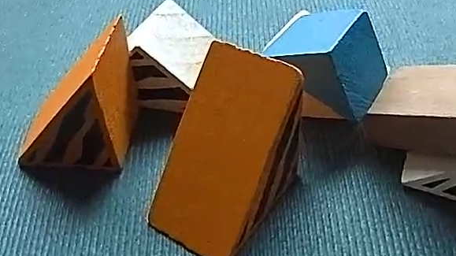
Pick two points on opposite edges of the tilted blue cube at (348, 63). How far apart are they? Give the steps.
Physical size ≈ 3.9 cm
Opposite edges: (297, 15), (378, 92)
Size in pixels = √((378 - 297)² + (92 - 15)²) = 112 px
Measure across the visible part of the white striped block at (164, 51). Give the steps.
Physical size ≈ 3.8 cm
Opposite edges: (139, 103), (185, 11)
Size in pixels = √((185 - 139)² + (103 - 11)²) = 103 px
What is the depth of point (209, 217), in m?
0.135
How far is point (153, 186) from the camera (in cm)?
15.3
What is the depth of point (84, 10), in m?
0.220
